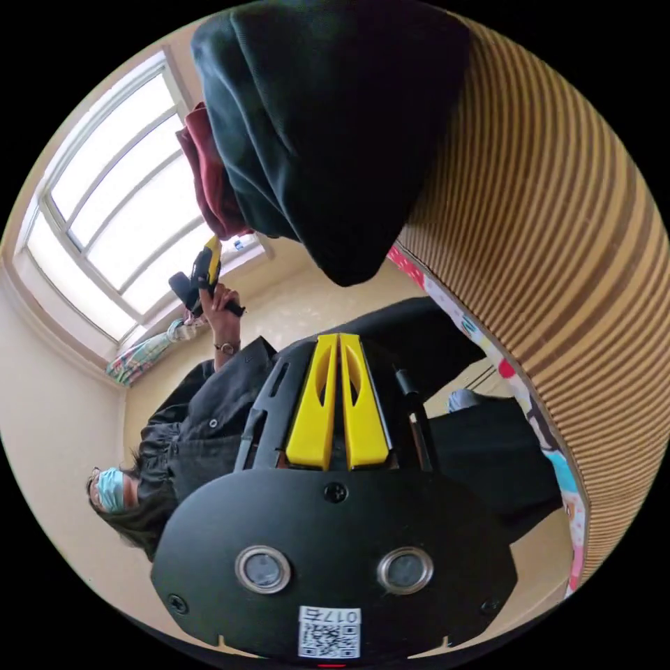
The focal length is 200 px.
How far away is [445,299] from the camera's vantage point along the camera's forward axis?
0.18 m

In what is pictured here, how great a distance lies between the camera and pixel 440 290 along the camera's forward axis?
7.02 inches
